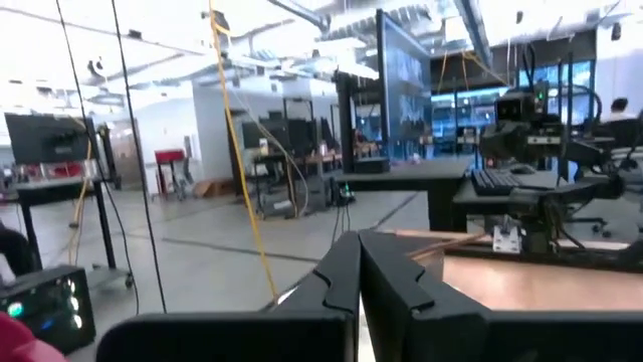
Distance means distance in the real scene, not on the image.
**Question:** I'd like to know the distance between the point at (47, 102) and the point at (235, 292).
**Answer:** roughly 4.10 meters

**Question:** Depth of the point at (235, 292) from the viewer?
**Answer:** Looks like 2.52 meters.

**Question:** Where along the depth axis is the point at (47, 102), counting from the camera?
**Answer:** It's roughly 4.38 meters from the lens.

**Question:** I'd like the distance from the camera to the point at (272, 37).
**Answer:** The point at (272, 37) sits about 5.15 meters away.

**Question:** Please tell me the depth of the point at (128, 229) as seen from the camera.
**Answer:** About 4.69 meters.

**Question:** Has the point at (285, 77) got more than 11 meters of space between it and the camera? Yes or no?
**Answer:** No.

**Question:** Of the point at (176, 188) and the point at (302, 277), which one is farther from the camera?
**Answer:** The point at (176, 188) is the farther one.

